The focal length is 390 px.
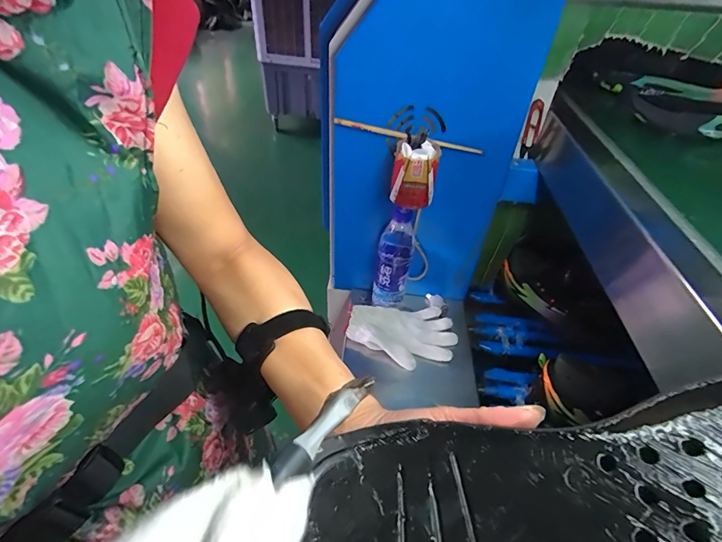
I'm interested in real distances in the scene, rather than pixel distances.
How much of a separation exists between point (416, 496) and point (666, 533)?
0.11 meters

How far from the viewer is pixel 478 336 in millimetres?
793

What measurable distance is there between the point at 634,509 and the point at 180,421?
311 millimetres

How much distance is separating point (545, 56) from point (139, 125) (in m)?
0.55

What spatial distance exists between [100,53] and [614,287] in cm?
44.6

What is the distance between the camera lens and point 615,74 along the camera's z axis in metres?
0.67

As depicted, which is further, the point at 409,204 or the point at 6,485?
the point at 409,204

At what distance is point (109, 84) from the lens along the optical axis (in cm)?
18.1

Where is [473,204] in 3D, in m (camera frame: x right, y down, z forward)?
(0.201, -0.120, 0.691)

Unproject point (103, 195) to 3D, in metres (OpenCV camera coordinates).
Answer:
(-0.129, -0.038, 0.193)

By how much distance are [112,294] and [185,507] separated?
0.351ft

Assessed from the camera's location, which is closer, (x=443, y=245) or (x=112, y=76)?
(x=112, y=76)

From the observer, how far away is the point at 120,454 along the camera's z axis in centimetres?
28.3

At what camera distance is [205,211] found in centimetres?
30.9

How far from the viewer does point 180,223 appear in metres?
0.33

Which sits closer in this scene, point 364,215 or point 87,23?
point 87,23

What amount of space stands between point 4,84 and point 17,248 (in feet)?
0.22

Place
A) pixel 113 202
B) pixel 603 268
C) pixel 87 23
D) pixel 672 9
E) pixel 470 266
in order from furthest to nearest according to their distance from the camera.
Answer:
pixel 470 266 → pixel 672 9 → pixel 603 268 → pixel 113 202 → pixel 87 23

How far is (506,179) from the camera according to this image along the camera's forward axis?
0.63m

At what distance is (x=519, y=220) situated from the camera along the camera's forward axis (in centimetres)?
72.7

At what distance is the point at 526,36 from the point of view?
1.798 ft

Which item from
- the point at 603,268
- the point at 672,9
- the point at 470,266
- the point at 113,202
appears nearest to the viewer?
the point at 113,202

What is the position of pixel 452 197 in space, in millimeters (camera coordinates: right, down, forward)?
(167, -134, 708)
